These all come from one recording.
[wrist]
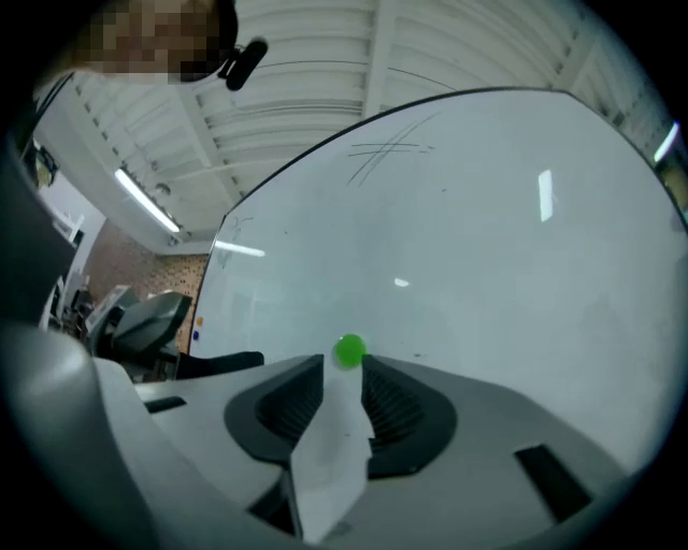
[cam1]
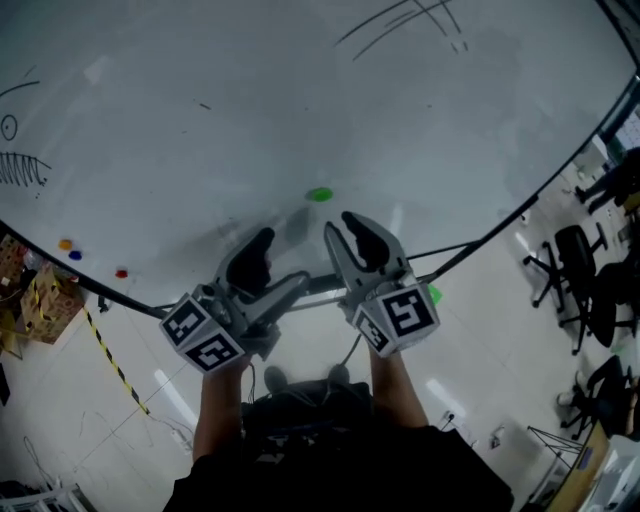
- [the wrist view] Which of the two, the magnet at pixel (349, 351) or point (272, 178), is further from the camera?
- point (272, 178)
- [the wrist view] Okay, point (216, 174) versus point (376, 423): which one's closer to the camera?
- point (376, 423)
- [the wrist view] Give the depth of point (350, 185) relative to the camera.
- 23.1 cm
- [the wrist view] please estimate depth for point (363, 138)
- 27.0 cm
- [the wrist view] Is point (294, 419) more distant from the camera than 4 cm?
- yep
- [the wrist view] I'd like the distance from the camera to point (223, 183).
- 153.5 cm
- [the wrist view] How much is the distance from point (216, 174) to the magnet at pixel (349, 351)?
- 224.6 cm
